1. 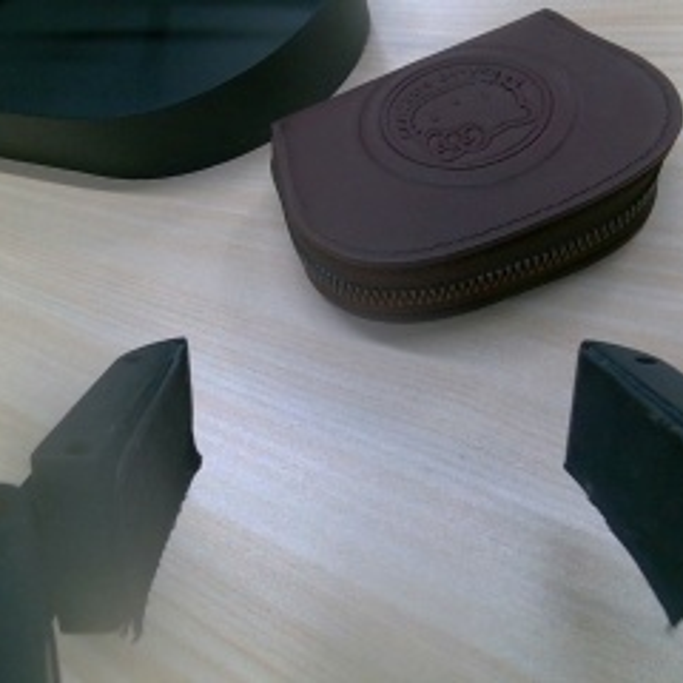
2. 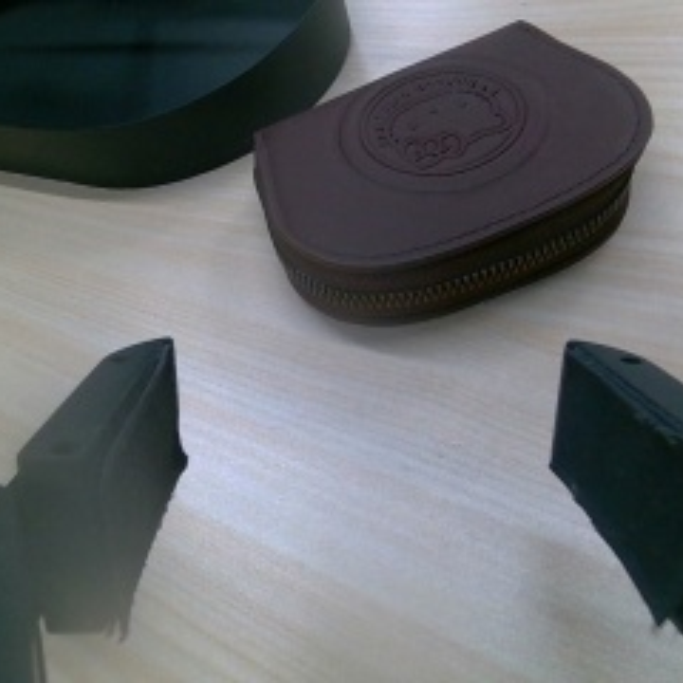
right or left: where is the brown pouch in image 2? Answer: right
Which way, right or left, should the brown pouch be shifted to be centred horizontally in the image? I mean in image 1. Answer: left
